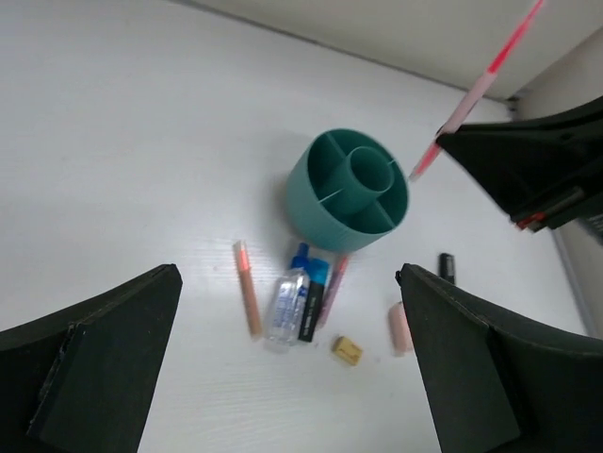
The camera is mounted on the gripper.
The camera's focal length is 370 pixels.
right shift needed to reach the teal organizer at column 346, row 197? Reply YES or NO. YES
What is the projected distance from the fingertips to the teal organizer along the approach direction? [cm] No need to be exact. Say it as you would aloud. twenty-three centimetres
